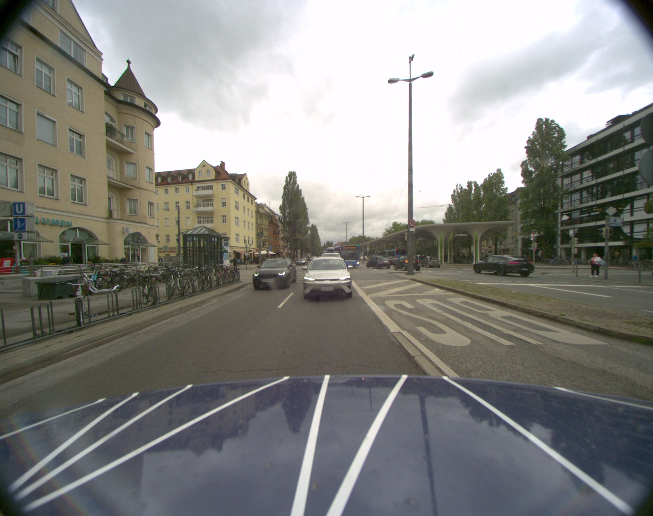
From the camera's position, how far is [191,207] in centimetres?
4936

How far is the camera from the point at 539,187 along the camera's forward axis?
45590mm

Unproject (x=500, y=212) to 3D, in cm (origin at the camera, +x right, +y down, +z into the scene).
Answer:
(4544, -1270, 6030)

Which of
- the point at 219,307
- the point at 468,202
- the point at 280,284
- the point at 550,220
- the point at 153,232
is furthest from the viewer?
the point at 468,202

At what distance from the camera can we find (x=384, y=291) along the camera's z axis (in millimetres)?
10227

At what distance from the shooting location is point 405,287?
11203 mm

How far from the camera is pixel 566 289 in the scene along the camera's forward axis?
409 inches

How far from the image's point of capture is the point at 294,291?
1110cm

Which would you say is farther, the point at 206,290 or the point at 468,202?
the point at 468,202

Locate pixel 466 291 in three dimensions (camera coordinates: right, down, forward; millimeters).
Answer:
(5408, 1221, 8956)

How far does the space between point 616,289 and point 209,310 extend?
1754 centimetres

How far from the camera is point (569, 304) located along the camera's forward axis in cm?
732

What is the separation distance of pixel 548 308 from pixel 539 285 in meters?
7.98

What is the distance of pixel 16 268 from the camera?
1217cm

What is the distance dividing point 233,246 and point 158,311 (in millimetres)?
43224

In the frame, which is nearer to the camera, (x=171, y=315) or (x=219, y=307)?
(x=171, y=315)

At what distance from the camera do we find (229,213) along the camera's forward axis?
47.4 metres

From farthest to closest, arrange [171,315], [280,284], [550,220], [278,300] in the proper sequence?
[550,220] > [280,284] > [278,300] > [171,315]

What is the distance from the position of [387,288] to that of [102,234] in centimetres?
2514

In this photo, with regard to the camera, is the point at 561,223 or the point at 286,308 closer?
the point at 286,308

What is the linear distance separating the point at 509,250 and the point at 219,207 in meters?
76.7

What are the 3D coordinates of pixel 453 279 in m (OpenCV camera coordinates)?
(7.95, 1.21, 14.47)

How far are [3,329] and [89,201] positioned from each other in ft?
63.8
